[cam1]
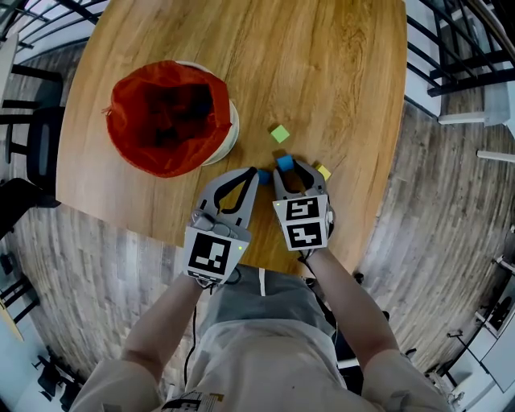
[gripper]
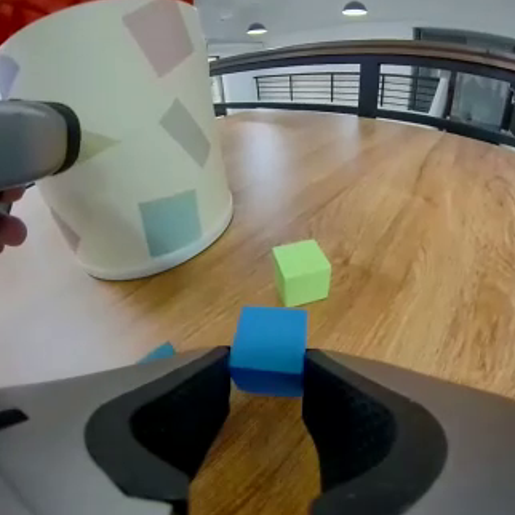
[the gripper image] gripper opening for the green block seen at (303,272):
0.034 m
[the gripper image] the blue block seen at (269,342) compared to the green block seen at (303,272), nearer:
The blue block
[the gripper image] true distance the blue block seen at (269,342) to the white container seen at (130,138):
0.148 m
